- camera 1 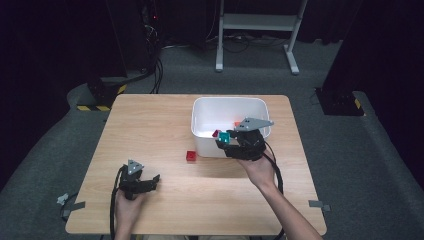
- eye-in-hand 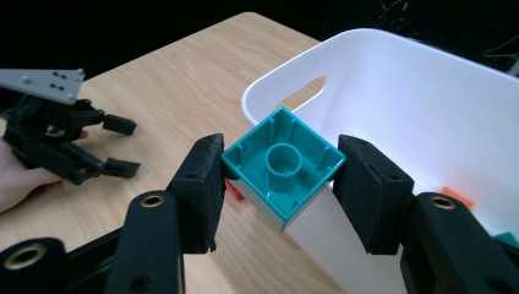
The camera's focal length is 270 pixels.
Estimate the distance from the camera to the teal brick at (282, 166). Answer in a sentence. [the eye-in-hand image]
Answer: From the lens, the teal brick at (282, 166) is about 10.5cm away.
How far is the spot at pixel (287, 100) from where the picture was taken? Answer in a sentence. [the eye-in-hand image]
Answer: Relative to the camera, the spot at pixel (287, 100) sits at a depth of 42.8cm.
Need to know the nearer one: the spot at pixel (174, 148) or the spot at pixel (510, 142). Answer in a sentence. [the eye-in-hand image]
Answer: Of the spot at pixel (174, 148) and the spot at pixel (510, 142), the lower depth value goes to the spot at pixel (510, 142).
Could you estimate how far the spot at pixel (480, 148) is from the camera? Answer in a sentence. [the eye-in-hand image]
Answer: The distance between the lens and the spot at pixel (480, 148) is 24.8cm.
